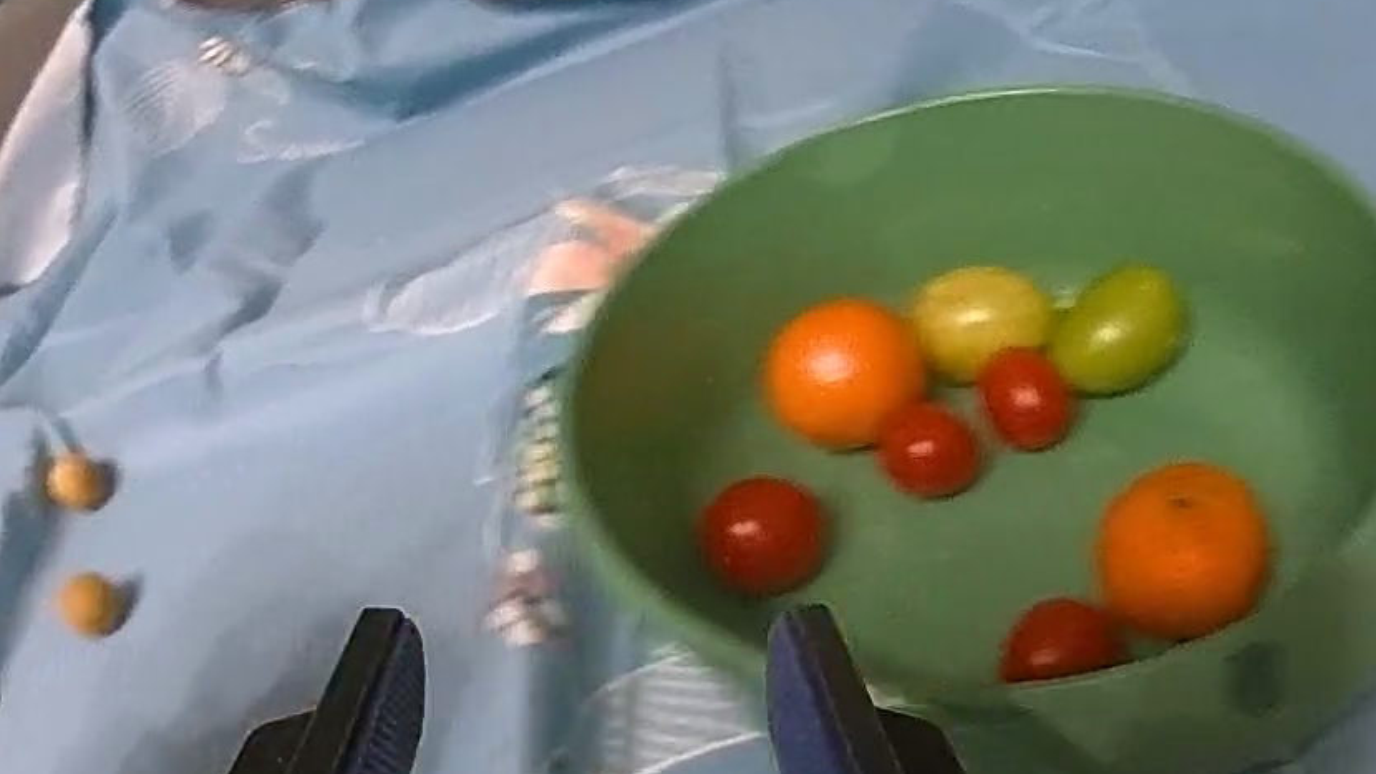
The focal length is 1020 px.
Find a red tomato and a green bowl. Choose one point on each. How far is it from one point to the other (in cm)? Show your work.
Red tomato: at (760, 531), depth ~ 25.5 cm
Green bowl: at (1303, 380), depth ~ 22.5 cm
Difference across the image ~ 15.1 cm
Depth difference = 25.5 - 22.5 = 3.0 cm
Straight-line distance = sqrt(difference across the image**2 + depth difference**2) = sqrt(15.1**2 + 3.0**2) = 15.4 cm
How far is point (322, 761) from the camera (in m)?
0.087
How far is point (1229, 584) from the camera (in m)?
0.188
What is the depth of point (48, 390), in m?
0.540
